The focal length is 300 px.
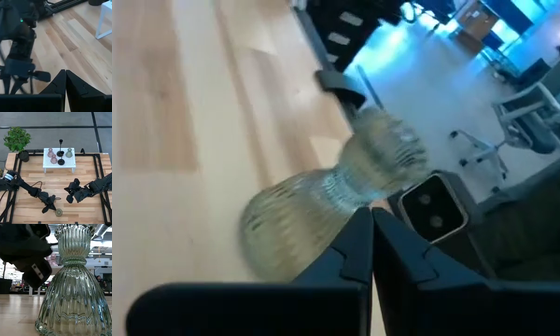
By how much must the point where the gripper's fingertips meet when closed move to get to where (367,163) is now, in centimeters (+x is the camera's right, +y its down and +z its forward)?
(-0.2, -2.2, 0.3)

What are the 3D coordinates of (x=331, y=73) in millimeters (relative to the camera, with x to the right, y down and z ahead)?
(-4, -99, 319)

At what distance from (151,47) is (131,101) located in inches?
2.17

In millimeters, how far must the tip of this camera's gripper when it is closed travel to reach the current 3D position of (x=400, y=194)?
135

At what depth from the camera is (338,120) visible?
0.29 metres

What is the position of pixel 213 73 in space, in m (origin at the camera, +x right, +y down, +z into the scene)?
(-0.091, -0.070, 0.227)

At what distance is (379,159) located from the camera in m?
0.11

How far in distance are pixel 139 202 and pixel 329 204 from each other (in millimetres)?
91

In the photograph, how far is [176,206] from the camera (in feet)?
0.51

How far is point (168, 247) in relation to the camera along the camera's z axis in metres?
0.14

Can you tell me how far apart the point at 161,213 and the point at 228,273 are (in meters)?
0.04

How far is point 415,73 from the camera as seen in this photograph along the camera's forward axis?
3.19 meters

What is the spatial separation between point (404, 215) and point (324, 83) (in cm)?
15.3

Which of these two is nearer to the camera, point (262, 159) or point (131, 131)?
point (131, 131)

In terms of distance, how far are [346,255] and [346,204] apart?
0.07 metres

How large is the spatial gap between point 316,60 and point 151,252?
25.6cm

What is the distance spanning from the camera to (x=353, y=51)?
63.7cm

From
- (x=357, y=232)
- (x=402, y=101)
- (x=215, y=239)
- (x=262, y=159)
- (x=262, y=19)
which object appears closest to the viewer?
(x=357, y=232)

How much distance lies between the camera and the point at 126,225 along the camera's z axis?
0.451 feet

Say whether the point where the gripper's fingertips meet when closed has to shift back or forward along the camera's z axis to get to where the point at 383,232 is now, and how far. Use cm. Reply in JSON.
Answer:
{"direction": "back", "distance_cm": 2.5}

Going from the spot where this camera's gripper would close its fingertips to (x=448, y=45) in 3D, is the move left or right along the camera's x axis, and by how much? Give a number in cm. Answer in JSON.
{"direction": "right", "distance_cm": 151.7}

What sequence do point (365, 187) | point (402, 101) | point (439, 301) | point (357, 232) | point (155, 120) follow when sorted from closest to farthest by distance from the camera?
point (439, 301), point (357, 232), point (365, 187), point (155, 120), point (402, 101)

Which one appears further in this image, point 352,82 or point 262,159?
point 352,82

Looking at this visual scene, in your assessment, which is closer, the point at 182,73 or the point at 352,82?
the point at 182,73

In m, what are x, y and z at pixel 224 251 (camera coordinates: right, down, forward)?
(-0.057, 0.043, 0.155)

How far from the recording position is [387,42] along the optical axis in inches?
129.93

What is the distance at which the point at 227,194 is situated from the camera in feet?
0.57
